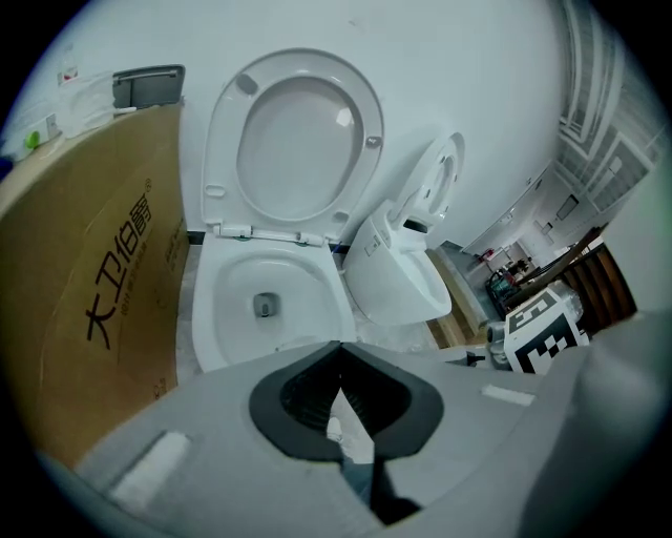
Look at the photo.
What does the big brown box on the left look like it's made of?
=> Cardboard
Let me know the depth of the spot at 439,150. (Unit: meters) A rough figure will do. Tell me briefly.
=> Estimated at 0.50 meters.
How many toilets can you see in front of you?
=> I can see two toilets.
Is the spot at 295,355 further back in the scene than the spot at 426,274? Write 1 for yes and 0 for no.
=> 0
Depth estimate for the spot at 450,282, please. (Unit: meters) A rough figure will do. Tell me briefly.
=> Roughly 1.42 meters.
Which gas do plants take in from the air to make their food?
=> Carbon dioxide
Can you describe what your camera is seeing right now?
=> My gripper is pointed at two white fixtures with raised lids standing against a pale wall, and a big brown box stands on the left. On the right, the view opens into a larger room with a cluttered area and a black-and-white patterned marker.
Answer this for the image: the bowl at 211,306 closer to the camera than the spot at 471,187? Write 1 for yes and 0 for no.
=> 1
